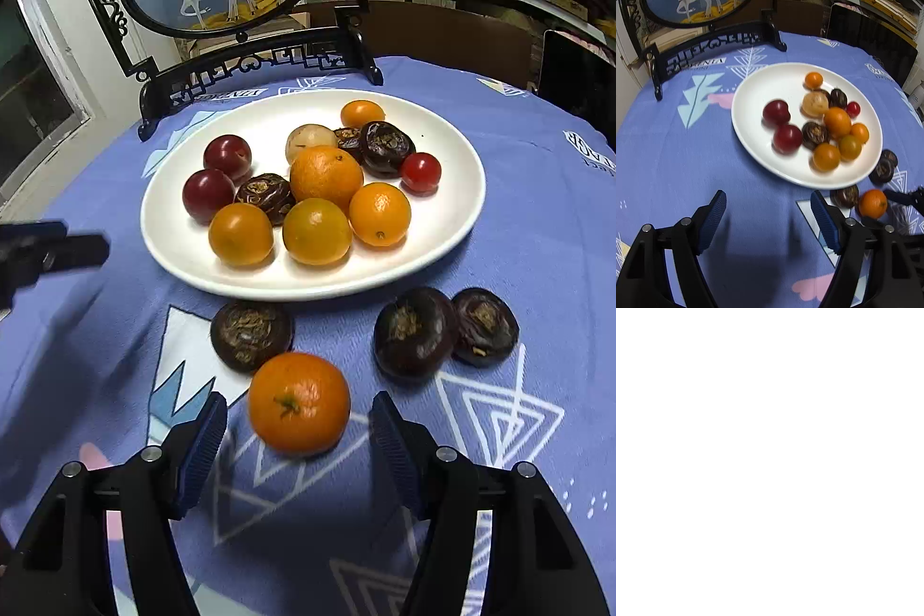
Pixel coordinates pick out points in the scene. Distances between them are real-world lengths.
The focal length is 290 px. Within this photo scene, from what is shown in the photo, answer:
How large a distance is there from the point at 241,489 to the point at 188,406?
0.174ft

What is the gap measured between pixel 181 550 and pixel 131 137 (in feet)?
1.876

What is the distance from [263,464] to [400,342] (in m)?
0.085

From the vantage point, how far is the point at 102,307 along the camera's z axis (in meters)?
0.189

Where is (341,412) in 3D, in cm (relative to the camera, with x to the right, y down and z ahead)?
(1.3, 4.0, 10.7)

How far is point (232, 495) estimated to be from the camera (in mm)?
116

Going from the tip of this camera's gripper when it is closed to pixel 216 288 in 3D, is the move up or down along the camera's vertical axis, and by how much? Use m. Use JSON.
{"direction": "up", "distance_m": 0.052}

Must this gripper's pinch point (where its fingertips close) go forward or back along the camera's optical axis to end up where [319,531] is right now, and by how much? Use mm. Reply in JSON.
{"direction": "back", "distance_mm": 25}

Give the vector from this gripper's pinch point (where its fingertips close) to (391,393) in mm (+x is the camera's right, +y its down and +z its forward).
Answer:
(42, -2, 4)

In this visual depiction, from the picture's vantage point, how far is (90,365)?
0.165 metres

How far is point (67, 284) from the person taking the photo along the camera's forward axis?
215mm

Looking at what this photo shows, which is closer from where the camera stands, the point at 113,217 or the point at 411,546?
the point at 411,546

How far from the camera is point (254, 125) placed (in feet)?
0.819

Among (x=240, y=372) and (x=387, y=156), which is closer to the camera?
(x=240, y=372)

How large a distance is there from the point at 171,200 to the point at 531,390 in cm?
27.4

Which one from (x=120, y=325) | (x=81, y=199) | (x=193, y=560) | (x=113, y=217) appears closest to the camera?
(x=193, y=560)

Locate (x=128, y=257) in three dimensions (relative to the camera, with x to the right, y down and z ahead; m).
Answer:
(-0.151, -0.044, 0.210)

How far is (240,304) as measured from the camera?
143 mm

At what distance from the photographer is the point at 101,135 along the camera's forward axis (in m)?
0.868

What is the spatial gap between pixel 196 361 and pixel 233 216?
0.275 feet

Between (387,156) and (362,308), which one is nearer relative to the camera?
(362,308)

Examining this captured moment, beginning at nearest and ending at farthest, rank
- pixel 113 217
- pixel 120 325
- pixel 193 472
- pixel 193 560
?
pixel 193 472 → pixel 193 560 → pixel 120 325 → pixel 113 217

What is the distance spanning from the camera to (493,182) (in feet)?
0.623

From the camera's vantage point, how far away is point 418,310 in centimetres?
12.2

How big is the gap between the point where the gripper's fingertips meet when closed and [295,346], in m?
0.034

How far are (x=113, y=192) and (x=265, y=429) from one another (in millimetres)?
347

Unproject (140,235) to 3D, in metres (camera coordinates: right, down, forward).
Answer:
(-0.147, -0.066, 0.222)
